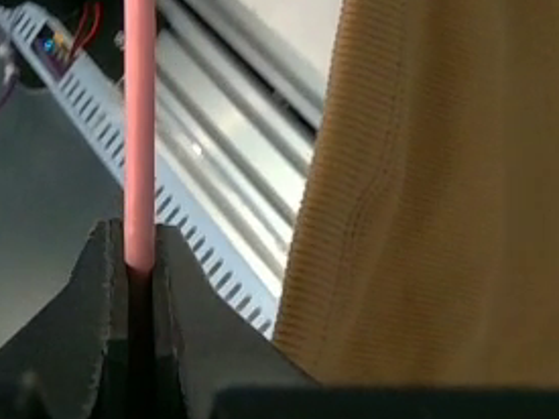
Query: How far off is the spot at (x=96, y=212) from whoever took this picture, in meters? A rough figure will do.
Result: 0.63
Query: ok so the spot at (x=157, y=116) and the spot at (x=143, y=243), which one is further away from the camera in this shot
Result: spot at (x=157, y=116)
Query: Along the viewing direction, how far away is the spot at (x=31, y=352), in meters? A rough figure will do.
Result: 0.08
Query: Given the spot at (x=88, y=196) and the spot at (x=127, y=304), return the one closer to the camera.
Result: spot at (x=127, y=304)
Query: The spot at (x=104, y=100) is how far from the camera, in meters? A rough figure will do.
Result: 0.63
Query: If you measured straight from the spot at (x=127, y=304) to the spot at (x=157, y=116) with a ruler, what would you get, in meters? A rough figure will do.
Result: 0.52
